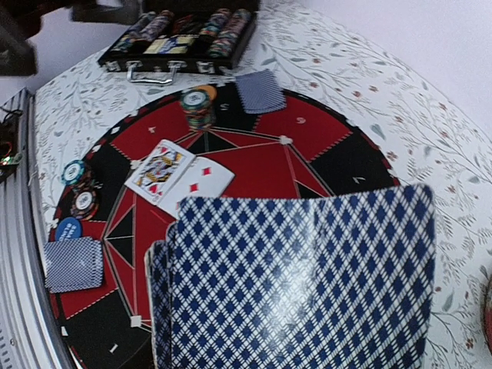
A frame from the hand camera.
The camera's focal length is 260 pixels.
the playing card at pixel (167, 161) width	8 centimeters
dist the blue disc at pixel (69, 230) to the playing card at pixel (167, 161)	17 centimeters
the playing card at pixel (167, 161) camera depth	34 centimeters
